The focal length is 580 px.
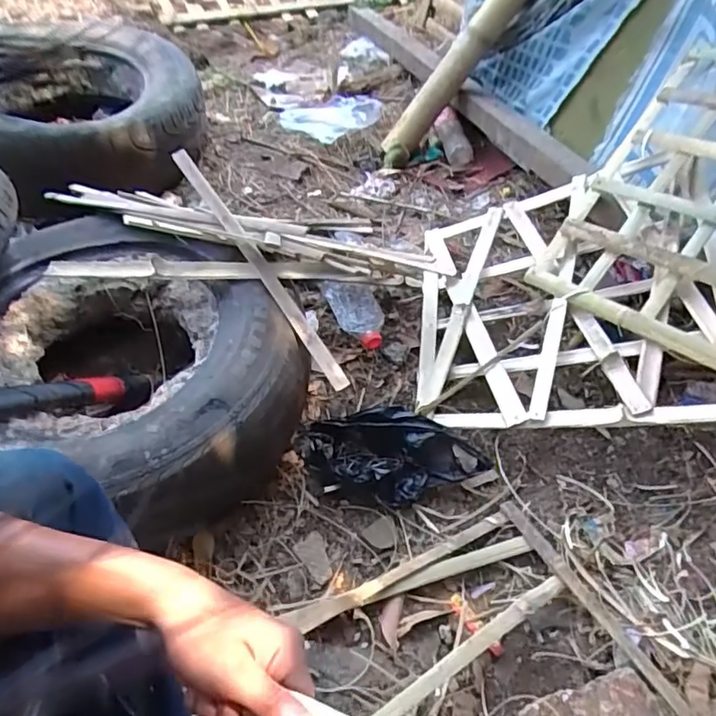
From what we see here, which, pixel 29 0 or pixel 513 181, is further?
pixel 29 0

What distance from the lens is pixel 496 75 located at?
5.350ft

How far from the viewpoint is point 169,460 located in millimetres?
693

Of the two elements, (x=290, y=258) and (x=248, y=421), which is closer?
(x=248, y=421)

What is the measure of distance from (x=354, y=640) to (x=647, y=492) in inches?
19.83

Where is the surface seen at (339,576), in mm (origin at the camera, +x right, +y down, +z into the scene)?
(-26, 305, 804)

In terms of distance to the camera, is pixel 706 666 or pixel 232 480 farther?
pixel 232 480

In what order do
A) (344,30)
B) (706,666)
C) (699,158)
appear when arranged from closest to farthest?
1. (706,666)
2. (699,158)
3. (344,30)

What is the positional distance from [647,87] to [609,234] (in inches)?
19.95

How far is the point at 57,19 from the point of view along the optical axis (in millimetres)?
1651

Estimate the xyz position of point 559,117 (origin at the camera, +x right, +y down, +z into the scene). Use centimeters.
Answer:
(51.0, -61.0, 145.7)

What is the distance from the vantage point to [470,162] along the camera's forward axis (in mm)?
1586

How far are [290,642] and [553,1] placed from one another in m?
1.643

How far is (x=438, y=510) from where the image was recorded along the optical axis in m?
0.887

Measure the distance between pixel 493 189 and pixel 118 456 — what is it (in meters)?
1.176

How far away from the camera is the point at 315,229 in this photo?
1311mm

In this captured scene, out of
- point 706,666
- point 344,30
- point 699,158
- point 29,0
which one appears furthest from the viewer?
point 344,30

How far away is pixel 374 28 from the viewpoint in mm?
2200

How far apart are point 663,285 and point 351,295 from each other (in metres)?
0.564

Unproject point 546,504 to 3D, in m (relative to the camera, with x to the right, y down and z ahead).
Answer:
(0.289, 0.225, 0.885)

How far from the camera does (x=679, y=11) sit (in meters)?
1.179

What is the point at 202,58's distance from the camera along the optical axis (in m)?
2.107

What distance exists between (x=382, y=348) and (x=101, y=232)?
559mm
